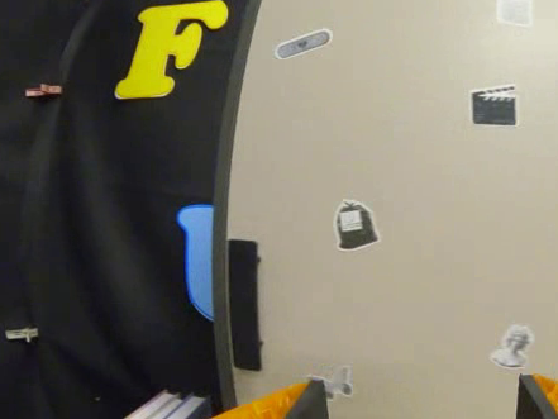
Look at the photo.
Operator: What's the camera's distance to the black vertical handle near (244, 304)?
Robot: Its depth is about 38.4 cm.
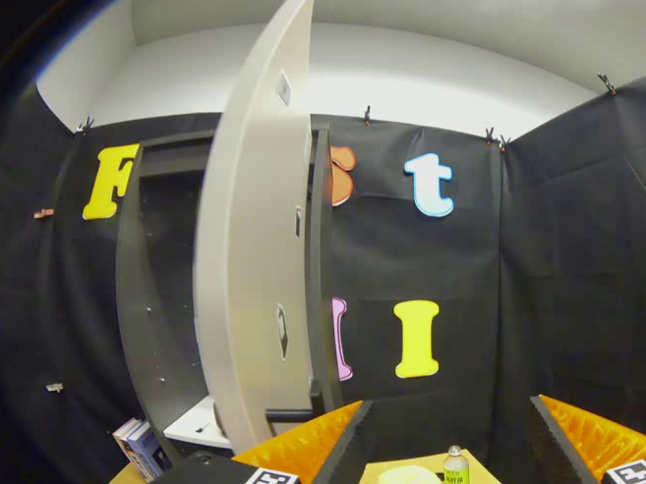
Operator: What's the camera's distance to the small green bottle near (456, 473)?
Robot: Its depth is about 47.9 cm.
